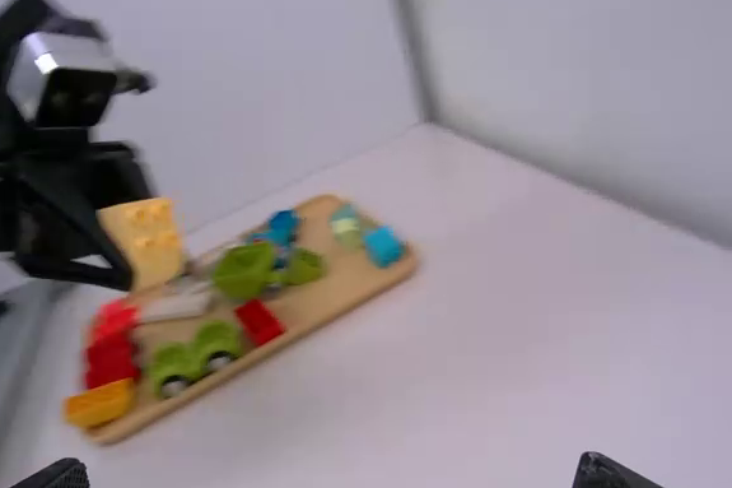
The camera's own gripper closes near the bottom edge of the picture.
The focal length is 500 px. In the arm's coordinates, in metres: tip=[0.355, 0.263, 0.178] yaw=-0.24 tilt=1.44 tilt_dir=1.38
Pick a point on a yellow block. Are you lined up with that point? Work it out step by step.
Yellow block: at (99, 405)
Going straight down, the gripper lands: below the picture
Error right in the picture ≈ -0.287 m
Error up in the picture ≈ 0.271 m
Picture right, in the arm's axes = (cos(yaw), sin(yaw)) = (cos(-0.24), sin(-0.24)) = (0.971, -0.238)
Picture up, in the arm's axes = (-sin(yaw), cos(yaw)) = (0.238, 0.971)
Move = error right * picture right + error up * picture up = -0.287 * (0.971, -0.238) + 0.271 * (0.238, 0.971) = (-0.214, 0.331) m
New position = tip + move = (0.355, 0.263) + (-0.214, 0.331) = (0.141, 0.594) m
Distance to move = sqrt((-0.214)^2 + 0.331^2) = 0.394 m
Lined up (within 0.02 m)? 0.394 >= 0.02, so no
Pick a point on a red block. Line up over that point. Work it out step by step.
Red block: at (261, 325)
Going straight down, the gripper lands: below the picture
Error right in the picture ≈ -0.131 m
Error up in the picture ≈ 0.333 m
Picture right, in the arm's axes = (cos(yaw), sin(yaw)) = (cos(-0.24), sin(-0.24)) = (0.971, -0.238)
Picture up, in the arm's axes = (-sin(yaw), cos(yaw)) = (0.238, 0.971)
Move = error right * picture right + error up * picture up = -0.131 * (0.971, -0.238) + 0.333 * (0.238, 0.971) = (-0.048, 0.355) m
New position = tip + move = (0.355, 0.263) + (-0.048, 0.355) = (0.307, 0.618) m
Distance to move = sqrt((-0.048)^2 + 0.355^2) = 0.358 m
Lined up before moving (within 0.02 m)? 0.358 >= 0.02, so no
